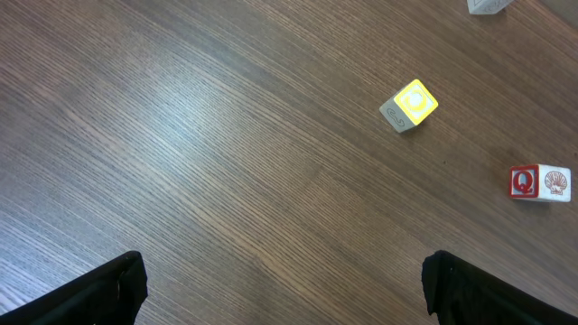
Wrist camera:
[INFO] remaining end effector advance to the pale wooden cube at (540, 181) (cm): 15
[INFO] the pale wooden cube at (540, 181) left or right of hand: right
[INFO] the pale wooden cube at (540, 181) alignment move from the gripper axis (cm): right 22; down 5
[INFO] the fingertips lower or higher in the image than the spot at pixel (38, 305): higher
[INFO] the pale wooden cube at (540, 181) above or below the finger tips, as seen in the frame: above
